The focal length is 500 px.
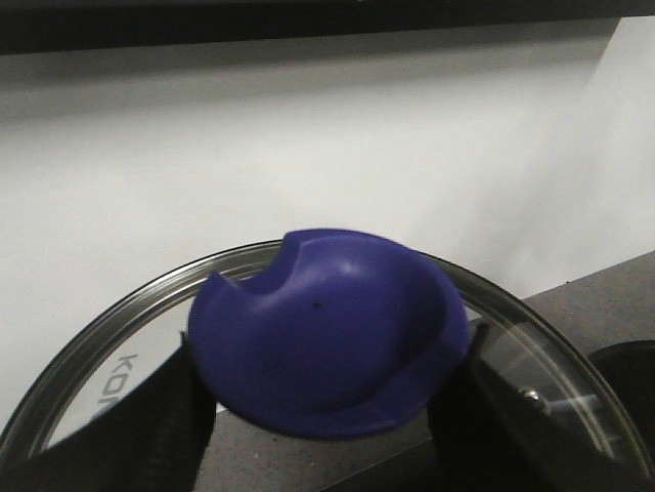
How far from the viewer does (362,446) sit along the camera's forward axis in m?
0.395

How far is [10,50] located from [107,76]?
0.224ft

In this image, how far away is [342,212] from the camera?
1.279ft

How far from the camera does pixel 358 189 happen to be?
1.271 feet

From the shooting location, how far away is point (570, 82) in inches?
17.59

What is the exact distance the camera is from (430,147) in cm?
40.3

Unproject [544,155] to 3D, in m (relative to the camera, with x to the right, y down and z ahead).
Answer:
(0.202, -0.065, 0.473)

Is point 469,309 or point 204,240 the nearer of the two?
point 469,309

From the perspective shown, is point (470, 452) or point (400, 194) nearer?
point (470, 452)

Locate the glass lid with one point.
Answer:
[92,349]

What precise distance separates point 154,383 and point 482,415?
5.5 cm

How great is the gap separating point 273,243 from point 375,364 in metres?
0.098

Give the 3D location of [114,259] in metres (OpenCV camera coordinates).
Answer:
(-0.134, 0.021, 0.317)

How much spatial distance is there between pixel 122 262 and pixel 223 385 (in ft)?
0.824

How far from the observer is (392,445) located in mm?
395

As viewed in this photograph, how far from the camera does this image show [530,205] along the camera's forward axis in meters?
0.496

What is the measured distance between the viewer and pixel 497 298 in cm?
18.4

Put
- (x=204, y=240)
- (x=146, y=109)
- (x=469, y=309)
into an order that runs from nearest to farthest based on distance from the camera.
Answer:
(x=469, y=309) → (x=146, y=109) → (x=204, y=240)
